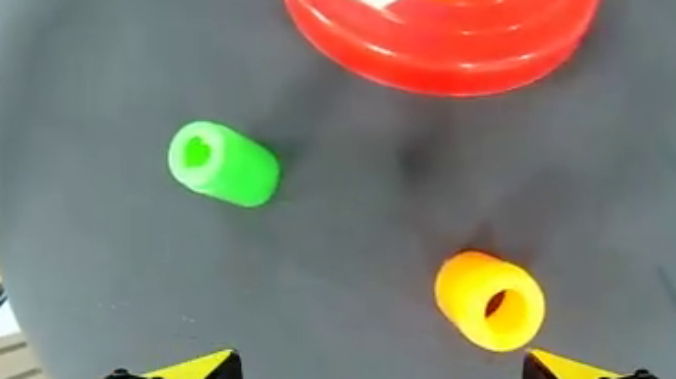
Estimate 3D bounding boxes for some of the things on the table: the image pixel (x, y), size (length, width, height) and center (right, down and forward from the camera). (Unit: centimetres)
1. yellow cylinder: [474, 324], [3.2, 2.6, 5.3], [5.0, 3.7, 12.9] cm
2. green cylinder: [210, 159], [2.6, 2.3, 5.4], [-4.0, -0.7, 14.8] cm

